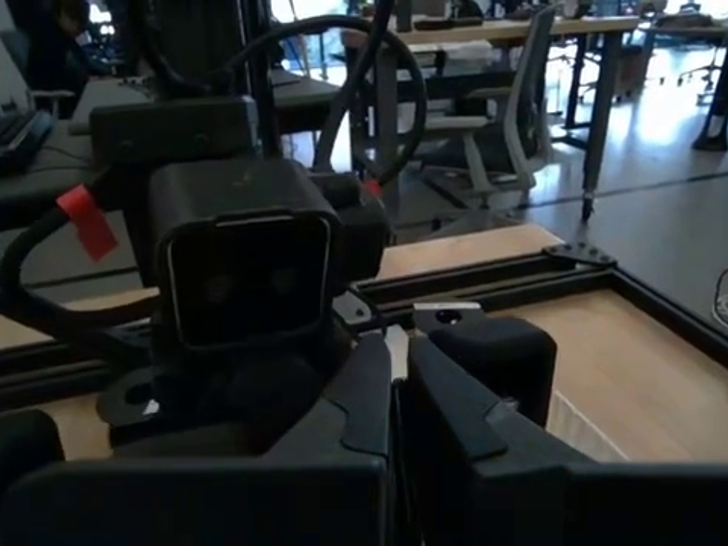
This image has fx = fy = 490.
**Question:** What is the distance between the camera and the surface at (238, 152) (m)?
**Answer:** Around 0.197 meters

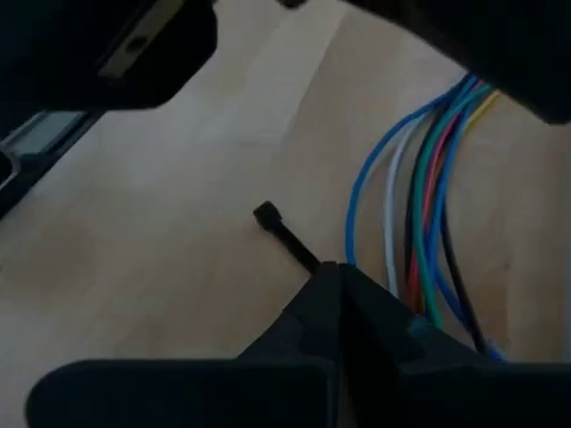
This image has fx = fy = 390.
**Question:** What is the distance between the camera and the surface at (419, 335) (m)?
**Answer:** Around 0.065 meters

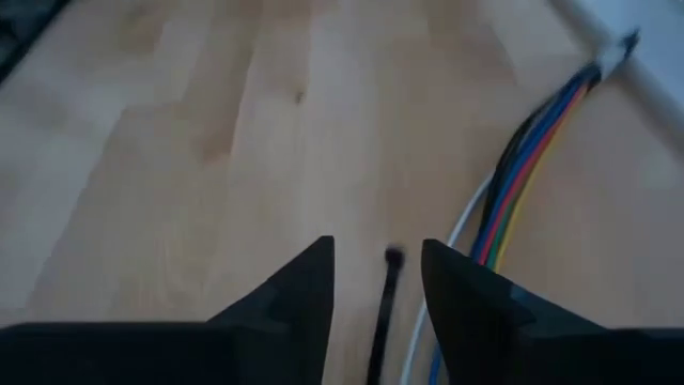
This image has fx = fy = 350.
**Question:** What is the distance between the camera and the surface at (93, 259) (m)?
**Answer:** Around 0.170 meters

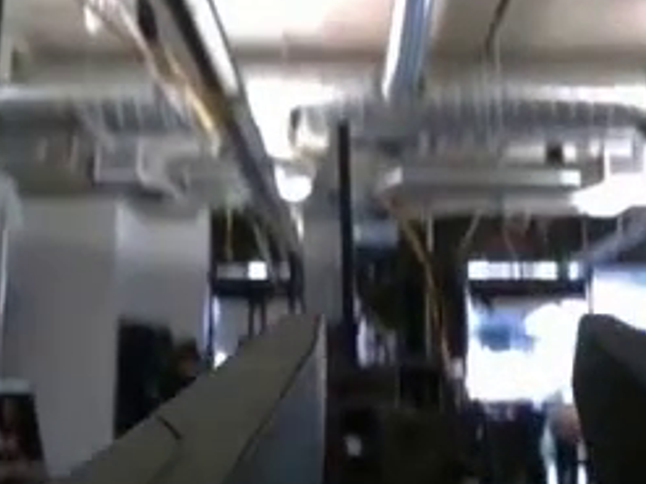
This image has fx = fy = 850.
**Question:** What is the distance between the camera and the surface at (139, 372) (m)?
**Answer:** Around 5.048 meters

